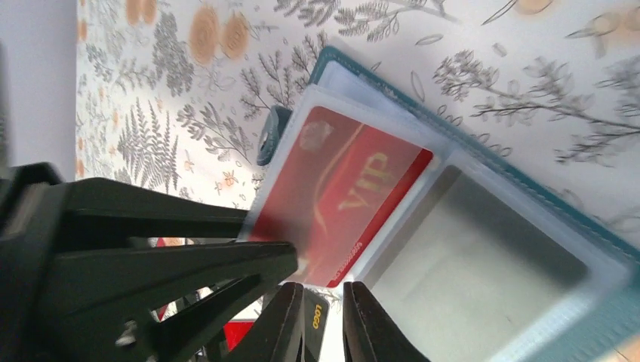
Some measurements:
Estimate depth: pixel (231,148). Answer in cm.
23 cm
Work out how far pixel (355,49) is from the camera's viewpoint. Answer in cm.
16 cm
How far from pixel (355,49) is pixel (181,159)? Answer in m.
0.19 m
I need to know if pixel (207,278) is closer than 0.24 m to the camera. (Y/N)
Y
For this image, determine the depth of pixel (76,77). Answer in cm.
48 cm
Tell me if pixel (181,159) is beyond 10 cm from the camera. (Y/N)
Y
